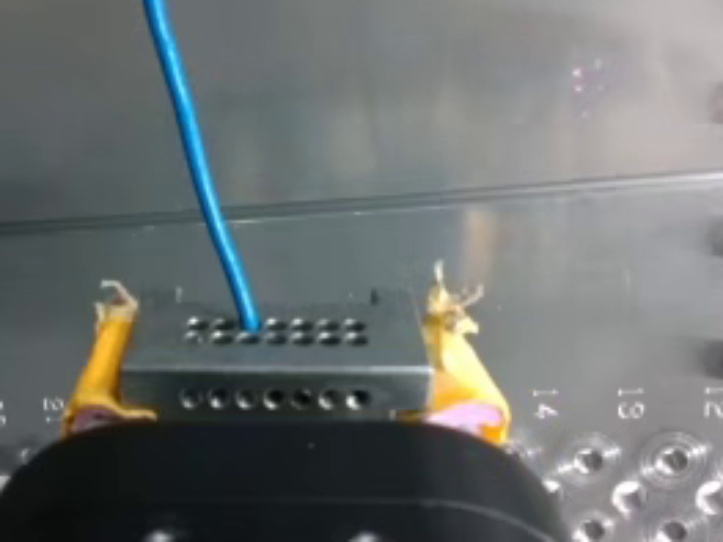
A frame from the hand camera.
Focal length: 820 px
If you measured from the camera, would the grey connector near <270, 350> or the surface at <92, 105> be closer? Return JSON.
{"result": "grey connector near <270, 350>"}
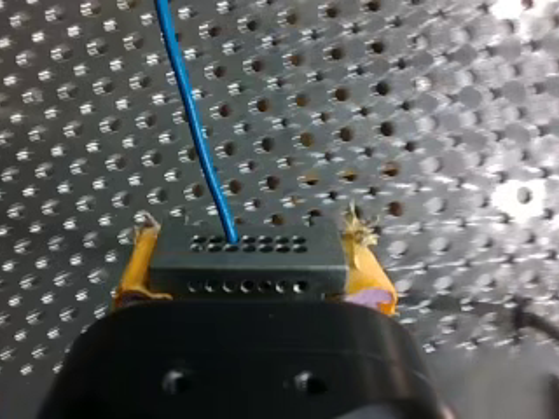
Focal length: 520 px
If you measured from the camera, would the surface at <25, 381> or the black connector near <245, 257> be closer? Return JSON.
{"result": "black connector near <245, 257>"}
